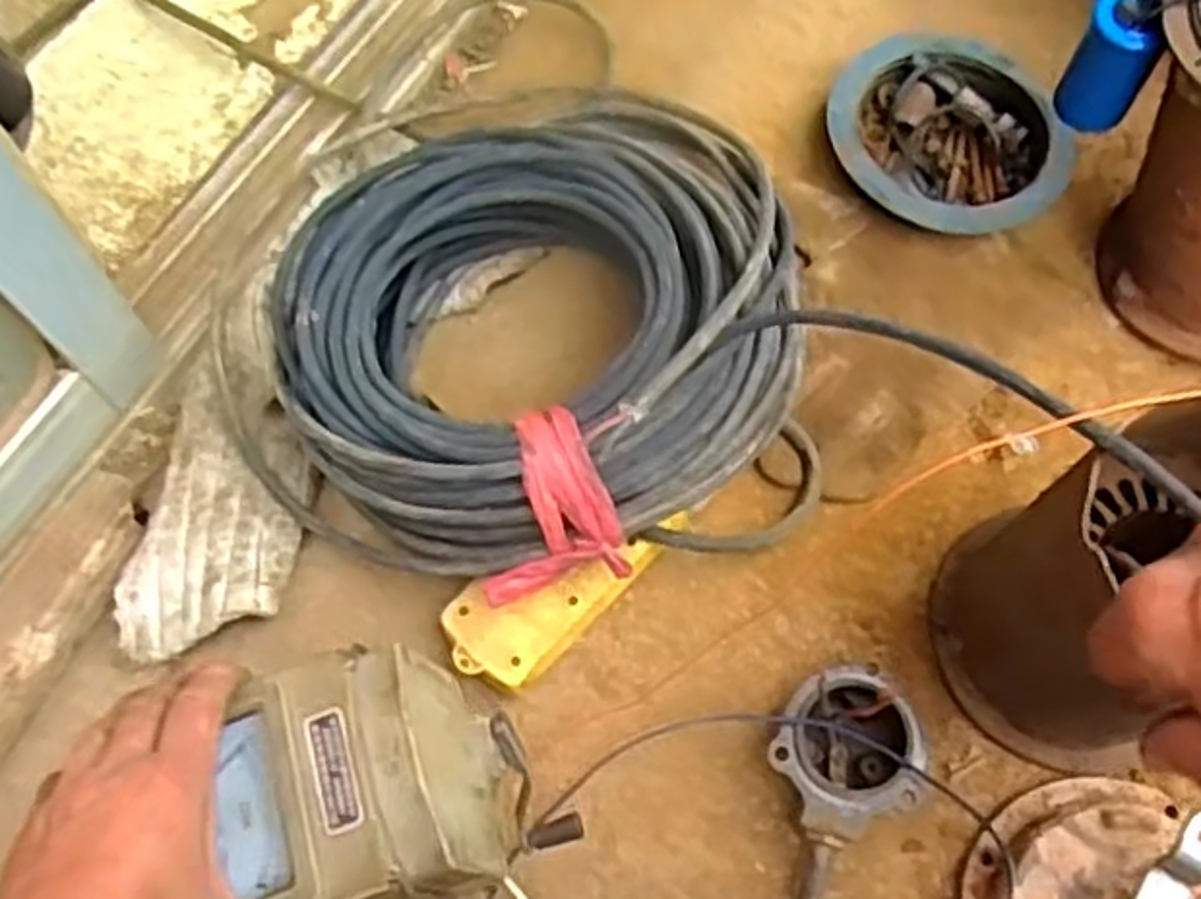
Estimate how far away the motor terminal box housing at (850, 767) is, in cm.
58.8
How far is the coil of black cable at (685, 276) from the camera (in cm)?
65.1
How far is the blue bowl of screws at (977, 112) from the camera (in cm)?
73.7
